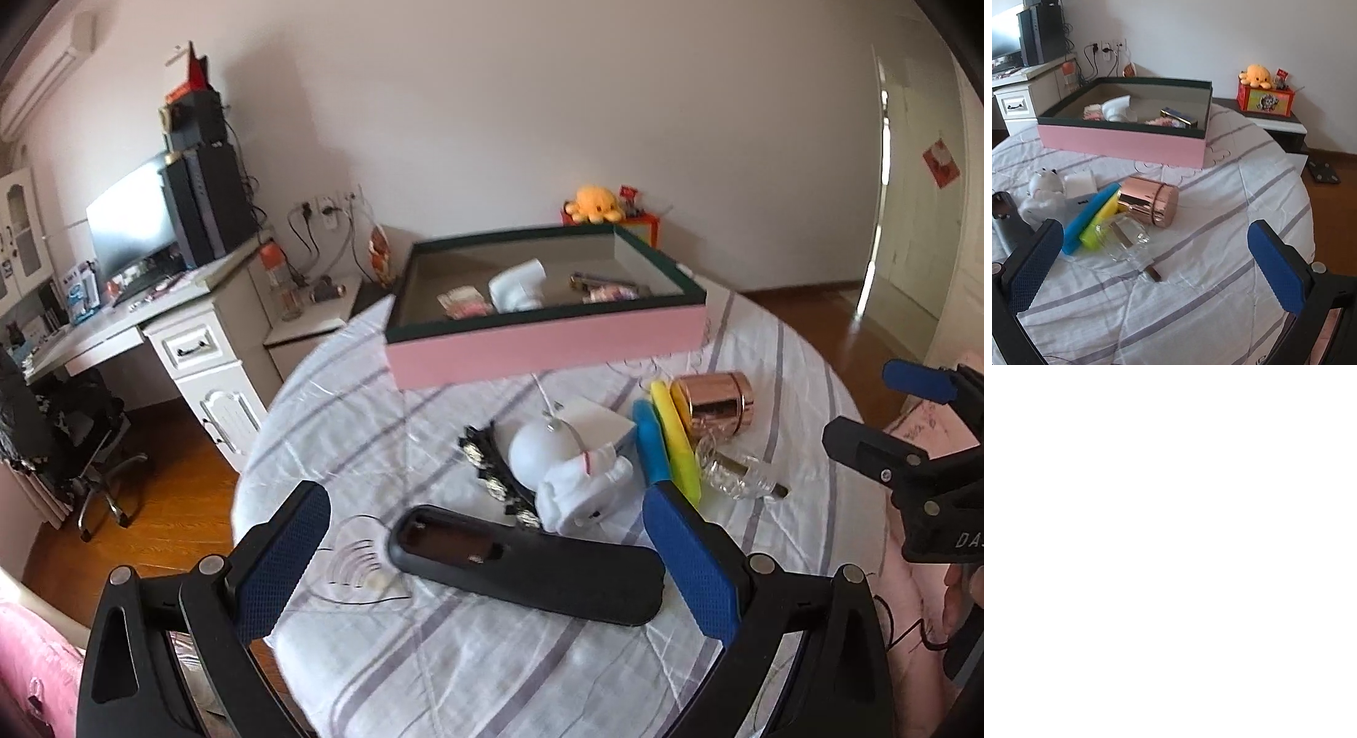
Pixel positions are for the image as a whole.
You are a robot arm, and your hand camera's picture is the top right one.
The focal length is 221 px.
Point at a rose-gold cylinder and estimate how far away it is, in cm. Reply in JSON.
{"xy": [1151, 204], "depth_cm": 20.6}
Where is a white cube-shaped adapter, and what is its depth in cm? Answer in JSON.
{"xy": [1081, 183], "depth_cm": 25.7}
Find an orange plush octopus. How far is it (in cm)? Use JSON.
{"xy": [1257, 75], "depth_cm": 107.1}
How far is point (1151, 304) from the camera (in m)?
0.15
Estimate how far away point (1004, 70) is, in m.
1.21
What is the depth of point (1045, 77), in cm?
108.4
